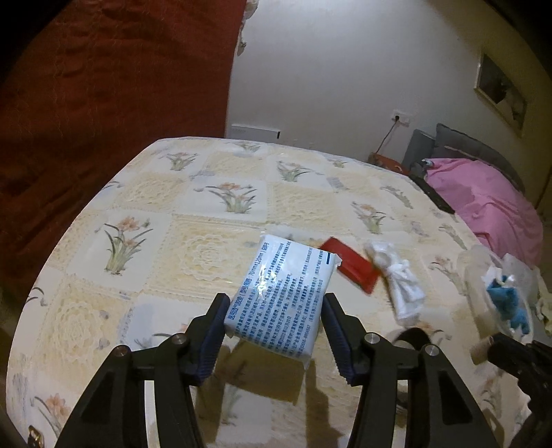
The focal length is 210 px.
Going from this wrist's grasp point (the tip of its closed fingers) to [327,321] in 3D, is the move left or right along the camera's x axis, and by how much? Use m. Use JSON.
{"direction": "right", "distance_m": 0.026}

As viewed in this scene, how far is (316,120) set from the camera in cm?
147.9

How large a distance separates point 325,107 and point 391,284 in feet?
5.427

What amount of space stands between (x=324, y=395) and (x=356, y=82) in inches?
72.04

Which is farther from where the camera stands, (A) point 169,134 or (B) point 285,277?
(A) point 169,134

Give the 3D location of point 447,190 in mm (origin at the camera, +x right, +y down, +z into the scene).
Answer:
(1118, -346, 1037)

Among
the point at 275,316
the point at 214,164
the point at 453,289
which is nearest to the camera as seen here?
the point at 275,316

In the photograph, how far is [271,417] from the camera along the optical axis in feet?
0.341

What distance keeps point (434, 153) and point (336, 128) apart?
86.1 cm

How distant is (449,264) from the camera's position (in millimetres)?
256

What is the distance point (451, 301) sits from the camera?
0.665 ft

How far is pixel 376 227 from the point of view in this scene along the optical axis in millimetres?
278

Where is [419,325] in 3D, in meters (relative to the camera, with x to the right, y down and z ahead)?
(0.146, 0.085, 0.173)

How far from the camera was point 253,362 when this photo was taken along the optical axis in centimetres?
13.1

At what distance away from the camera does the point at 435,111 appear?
3.925 feet

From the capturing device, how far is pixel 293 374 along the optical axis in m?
0.130

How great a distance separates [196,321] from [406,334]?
15.8 cm

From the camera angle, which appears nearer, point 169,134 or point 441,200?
point 441,200

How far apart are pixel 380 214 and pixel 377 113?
1589 mm

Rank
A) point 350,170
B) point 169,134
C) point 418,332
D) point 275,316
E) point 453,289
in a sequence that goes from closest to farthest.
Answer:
1. point 275,316
2. point 418,332
3. point 453,289
4. point 350,170
5. point 169,134

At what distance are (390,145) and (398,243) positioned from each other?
170.0cm

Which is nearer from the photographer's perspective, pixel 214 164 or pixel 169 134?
pixel 214 164

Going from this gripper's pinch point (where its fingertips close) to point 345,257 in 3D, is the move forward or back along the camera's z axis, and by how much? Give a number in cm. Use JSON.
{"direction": "forward", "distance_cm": 8.1}

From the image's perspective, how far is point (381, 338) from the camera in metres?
0.074

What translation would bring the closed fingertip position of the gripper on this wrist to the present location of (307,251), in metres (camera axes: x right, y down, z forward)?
(0.020, -0.029, 0.008)

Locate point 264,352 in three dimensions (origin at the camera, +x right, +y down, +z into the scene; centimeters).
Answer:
(-0.9, 7.8, 13.9)

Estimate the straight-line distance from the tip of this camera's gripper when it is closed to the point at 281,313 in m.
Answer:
0.022
